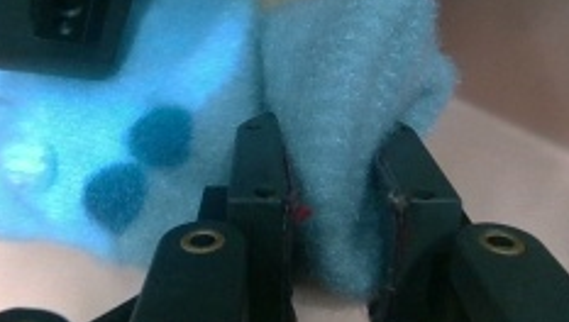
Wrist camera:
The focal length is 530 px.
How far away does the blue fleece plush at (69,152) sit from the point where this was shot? 3.9 in
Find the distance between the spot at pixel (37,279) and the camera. 7.1 in
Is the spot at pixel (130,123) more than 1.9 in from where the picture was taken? Yes
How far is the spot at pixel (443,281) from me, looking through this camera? 3.1 in
